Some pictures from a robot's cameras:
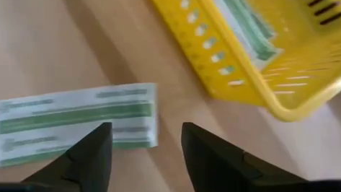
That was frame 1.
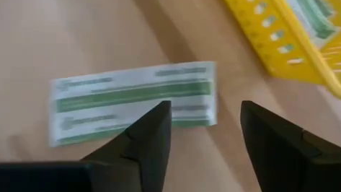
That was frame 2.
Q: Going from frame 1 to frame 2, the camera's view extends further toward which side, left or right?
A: Left.
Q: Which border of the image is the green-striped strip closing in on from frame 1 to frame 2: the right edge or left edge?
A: Right edge.
